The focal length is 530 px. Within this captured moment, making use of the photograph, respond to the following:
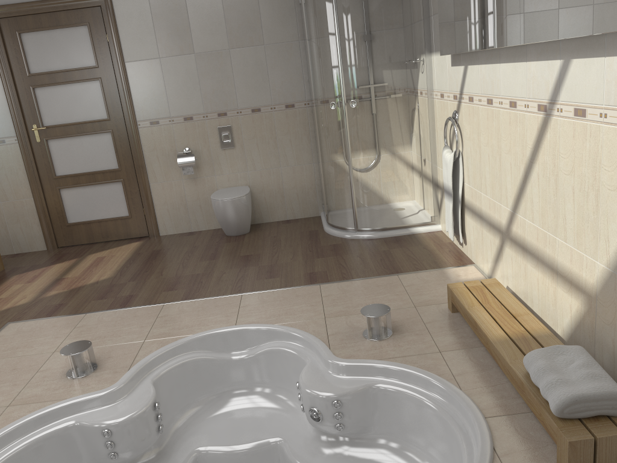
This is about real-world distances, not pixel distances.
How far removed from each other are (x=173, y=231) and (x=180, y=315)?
6.45ft

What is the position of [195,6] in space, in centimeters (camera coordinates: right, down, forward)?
(-95, -189, 450)

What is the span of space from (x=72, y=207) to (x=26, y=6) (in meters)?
1.73

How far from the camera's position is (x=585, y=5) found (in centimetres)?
170

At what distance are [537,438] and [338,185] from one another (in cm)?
269

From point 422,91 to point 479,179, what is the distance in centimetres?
106

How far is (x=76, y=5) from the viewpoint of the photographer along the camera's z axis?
445 cm

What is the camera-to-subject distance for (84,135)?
4788mm

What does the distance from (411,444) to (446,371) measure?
356 mm

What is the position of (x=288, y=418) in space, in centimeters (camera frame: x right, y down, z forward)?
(-10, 96, 275)

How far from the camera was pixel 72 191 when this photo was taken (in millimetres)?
4924

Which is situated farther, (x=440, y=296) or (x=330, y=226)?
(x=330, y=226)

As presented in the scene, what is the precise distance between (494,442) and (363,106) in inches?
105

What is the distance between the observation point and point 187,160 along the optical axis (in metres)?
4.71

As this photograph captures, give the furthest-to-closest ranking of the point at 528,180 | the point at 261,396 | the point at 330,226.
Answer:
the point at 330,226 > the point at 261,396 > the point at 528,180

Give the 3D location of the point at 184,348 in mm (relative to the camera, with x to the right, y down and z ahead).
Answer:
(-657, 622, 2834)

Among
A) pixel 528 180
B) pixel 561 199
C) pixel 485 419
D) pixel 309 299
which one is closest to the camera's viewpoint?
pixel 485 419

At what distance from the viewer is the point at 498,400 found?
6.77ft

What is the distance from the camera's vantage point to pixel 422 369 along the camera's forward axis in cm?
234

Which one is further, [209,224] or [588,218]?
[209,224]

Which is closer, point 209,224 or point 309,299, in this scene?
point 309,299

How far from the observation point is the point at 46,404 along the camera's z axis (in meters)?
2.43

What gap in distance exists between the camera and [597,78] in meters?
1.82
